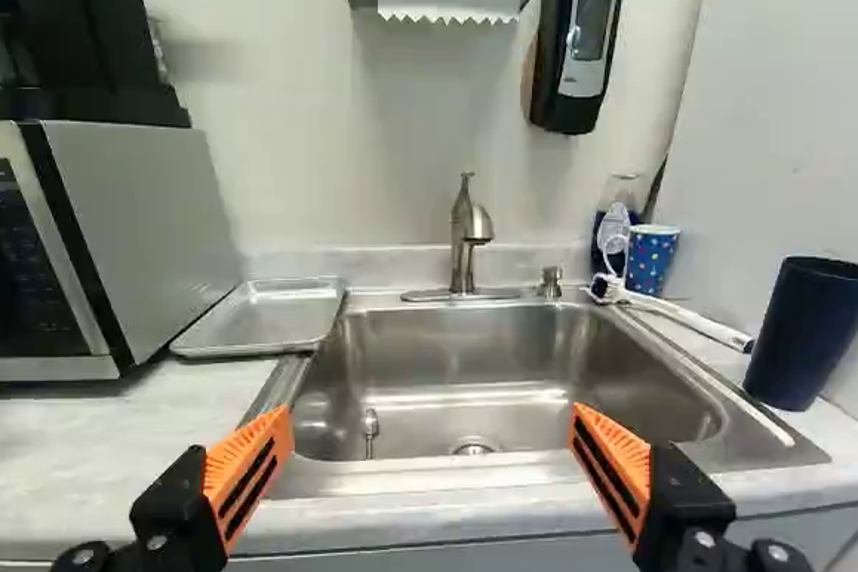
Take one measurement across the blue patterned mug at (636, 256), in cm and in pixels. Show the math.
True size ≈ 13.0 cm
Endpoints: (628, 289), (646, 223)
Size in the image = √((646 − 628)² + (289 − 223)²) = 68 px
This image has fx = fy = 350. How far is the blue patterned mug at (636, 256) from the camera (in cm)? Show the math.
Distance from the camera = focal length × true size ÷ size in the image = 350 × 13.0 ÷ 68 = 66.9 cm
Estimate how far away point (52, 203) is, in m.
0.356
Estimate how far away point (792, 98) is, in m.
0.461
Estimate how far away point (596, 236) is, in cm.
78.8
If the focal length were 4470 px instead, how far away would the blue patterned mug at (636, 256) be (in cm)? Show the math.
Distance from the camera = focal length × true size ÷ size in the image = 4470 × 13.0 ÷ 68 = 854.6 cm
